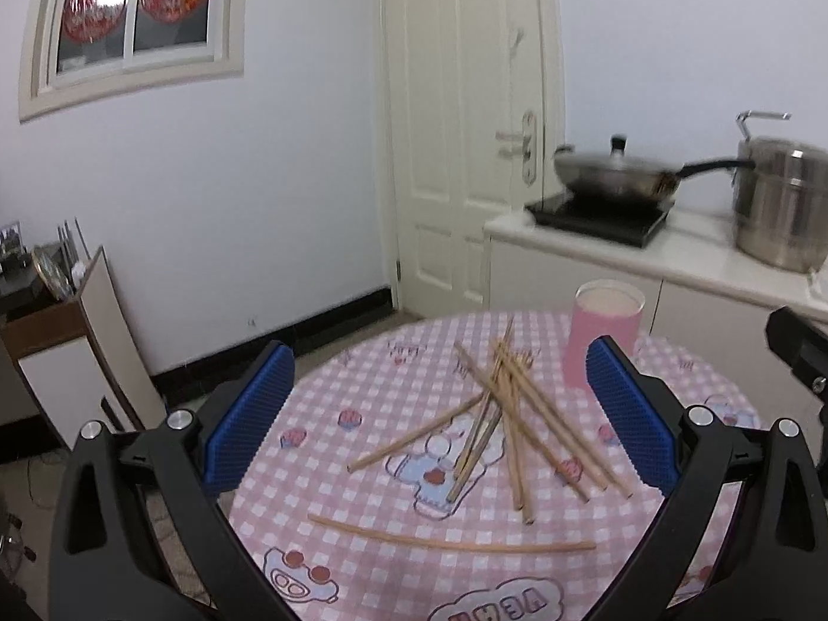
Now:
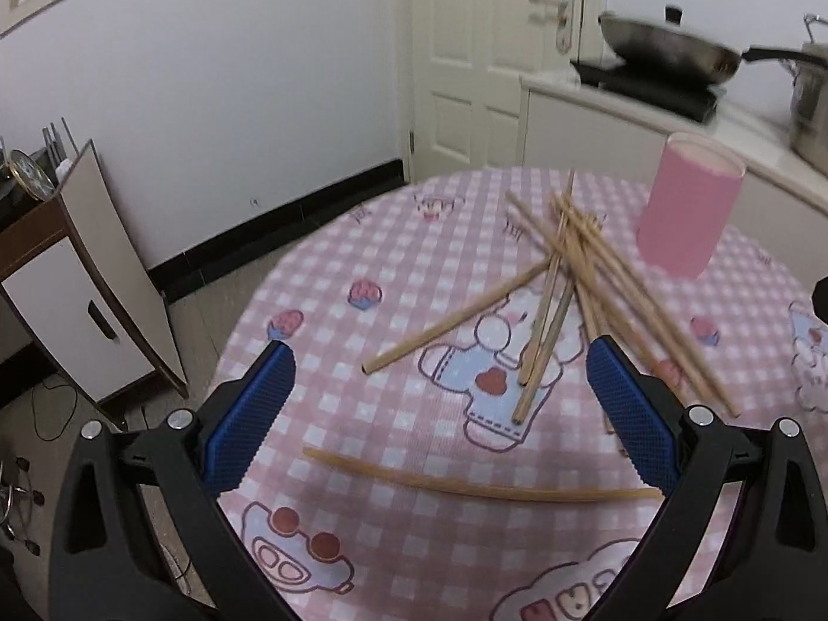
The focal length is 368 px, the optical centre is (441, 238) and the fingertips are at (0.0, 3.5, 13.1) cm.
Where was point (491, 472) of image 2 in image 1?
[430, 531]
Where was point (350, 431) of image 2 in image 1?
[339, 506]
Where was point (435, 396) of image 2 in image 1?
[395, 486]
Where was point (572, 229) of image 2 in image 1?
[504, 369]
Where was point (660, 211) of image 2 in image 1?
[576, 347]
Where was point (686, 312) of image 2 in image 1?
[595, 423]
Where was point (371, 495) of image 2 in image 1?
[352, 544]
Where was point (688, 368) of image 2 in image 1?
[588, 465]
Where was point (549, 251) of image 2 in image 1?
[485, 386]
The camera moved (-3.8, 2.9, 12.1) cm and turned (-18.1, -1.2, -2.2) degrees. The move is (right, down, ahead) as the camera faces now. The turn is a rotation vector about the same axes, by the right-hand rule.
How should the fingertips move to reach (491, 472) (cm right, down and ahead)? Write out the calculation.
Same point in image 1: (430, 531)
Lens distortion: too large to triangulate
Depth: about 16.6 cm
Right of the camera: about 2.7 cm
Down from the camera: about 12.5 cm
Offset = (right, down, depth) - fingertips = (2.7, 12.5, 16.6) - (0.0, 3.5, 13.1) = (2.7, 9.0, 3.5) cm
If I closed now, would that point be between the fingertips? no
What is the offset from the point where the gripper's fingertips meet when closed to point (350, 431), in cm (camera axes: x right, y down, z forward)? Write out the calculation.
Same point in image 1: (339, 506)
Lens distortion: too large to triangulate
Depth: about 18.6 cm
Right of the camera: about -5.2 cm
Down from the camera: about 11.1 cm
Offset = (right, down, depth) - fingertips = (-5.2, 11.1, 18.6) - (0.0, 3.5, 13.1) = (-5.2, 7.6, 5.5) cm
If I closed now, would that point be between the fingertips? no
